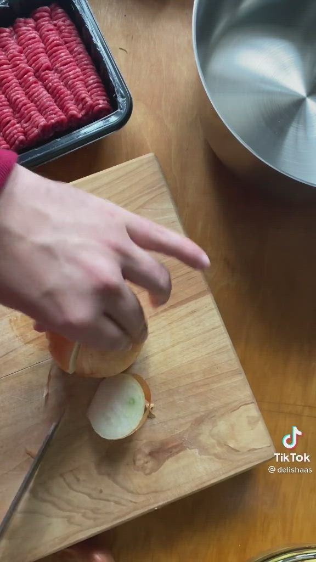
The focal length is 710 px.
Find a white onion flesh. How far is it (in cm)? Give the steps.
Location: (117, 406)
Endpoints: (103, 438), (131, 375)
Size in the image = √((131 − 103)² + (438 − 375)²) = 69 px
Real size ≈ 5.9 cm
Depth = focal length × real size ÷ size in the image = 710 × 5.9 ÷ 69 = 60.7 cm
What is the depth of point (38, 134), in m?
0.659
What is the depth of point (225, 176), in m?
0.704
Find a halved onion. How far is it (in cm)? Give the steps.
Location: (89, 357)
Endpoints: (49, 350), (130, 364)
Size in the image = √((130 − 49)² + (364 − 350)²) = 82 px
Real size ≈ 6.8 cm
Depth = focal length × real size ÷ size in the image = 710 × 6.8 ÷ 82 = 58.9 cm
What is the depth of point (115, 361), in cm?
59.5
